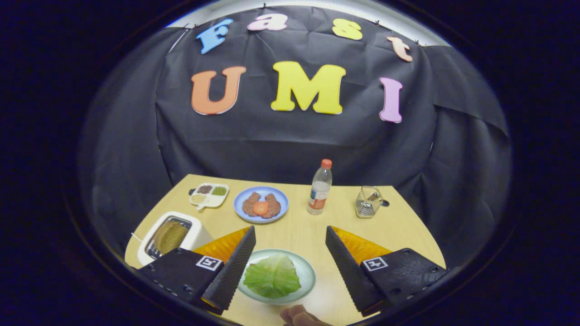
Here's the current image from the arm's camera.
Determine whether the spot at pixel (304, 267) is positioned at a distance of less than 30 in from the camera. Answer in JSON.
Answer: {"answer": true}
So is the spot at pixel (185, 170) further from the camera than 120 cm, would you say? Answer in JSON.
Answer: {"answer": false}
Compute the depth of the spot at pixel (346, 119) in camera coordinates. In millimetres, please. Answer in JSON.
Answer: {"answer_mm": 675}
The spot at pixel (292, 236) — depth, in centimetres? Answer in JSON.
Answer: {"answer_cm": 40.4}
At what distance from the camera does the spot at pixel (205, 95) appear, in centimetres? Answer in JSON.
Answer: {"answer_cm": 56.0}
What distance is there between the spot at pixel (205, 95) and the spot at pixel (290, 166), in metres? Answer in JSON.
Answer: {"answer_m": 0.648}
